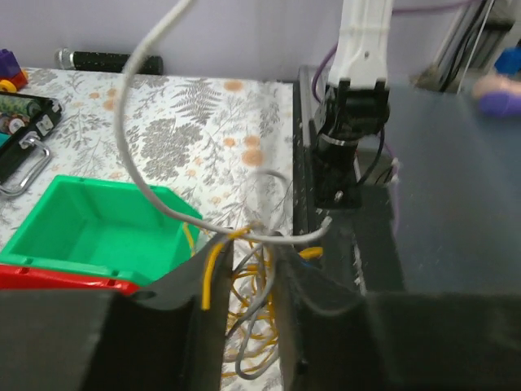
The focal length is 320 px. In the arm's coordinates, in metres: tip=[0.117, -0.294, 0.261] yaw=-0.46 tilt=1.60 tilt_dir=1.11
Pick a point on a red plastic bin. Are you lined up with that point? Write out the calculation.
Red plastic bin: pixel (15, 277)
Spot straight below the gripper: (245, 367)
Offset right in the picture ≈ -0.227 m
Offset up in the picture ≈ 0.059 m
Picture right, in the arm's axes = (cos(yaw), sin(yaw)) = (cos(-0.46), sin(-0.46)) = (0.896, -0.444)
Picture up, in the arm's axes = (-sin(yaw), cos(yaw)) = (0.444, 0.896)
Move = offset right · picture right + offset up · picture up = -0.227 · (0.896, -0.444) + 0.059 · (0.444, 0.896) = (-0.177, 0.154) m
Target = tip + move = (0.117, -0.294) + (-0.177, 0.154) = (-0.060, -0.140) m
Distance to move = √((-0.177)² + 0.154²) = 0.235 m
Lined up (within 0.02 m)? 0.235 ≥ 0.02, so no
